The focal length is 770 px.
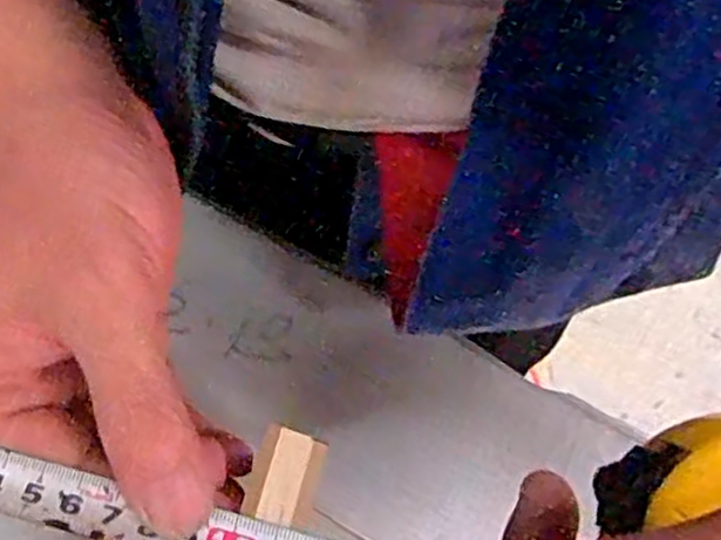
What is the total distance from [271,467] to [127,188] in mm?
78

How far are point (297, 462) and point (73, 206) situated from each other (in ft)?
0.275

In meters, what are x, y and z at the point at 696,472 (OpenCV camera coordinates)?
(0.066, 0.042, 0.172)

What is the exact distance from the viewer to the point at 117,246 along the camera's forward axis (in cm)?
17.4

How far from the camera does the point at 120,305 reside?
6.74 inches

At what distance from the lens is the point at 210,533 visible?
17.7 centimetres

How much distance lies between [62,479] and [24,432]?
1.6cm

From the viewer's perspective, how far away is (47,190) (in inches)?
6.79

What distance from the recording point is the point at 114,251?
173mm

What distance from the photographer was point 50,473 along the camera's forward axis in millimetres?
178

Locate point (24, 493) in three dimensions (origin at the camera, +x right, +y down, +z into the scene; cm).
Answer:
(-8.2, 5.5, 17.3)

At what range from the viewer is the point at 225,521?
0.592 ft

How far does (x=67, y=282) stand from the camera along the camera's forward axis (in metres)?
0.168

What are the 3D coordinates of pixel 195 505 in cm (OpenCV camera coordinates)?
(-3.9, 5.6, 17.5)

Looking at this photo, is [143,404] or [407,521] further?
[407,521]

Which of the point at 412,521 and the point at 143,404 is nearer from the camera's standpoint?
the point at 143,404

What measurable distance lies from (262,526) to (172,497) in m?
0.023

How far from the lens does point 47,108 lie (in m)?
0.179

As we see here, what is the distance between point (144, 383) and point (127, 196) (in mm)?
45

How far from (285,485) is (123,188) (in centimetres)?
8.3
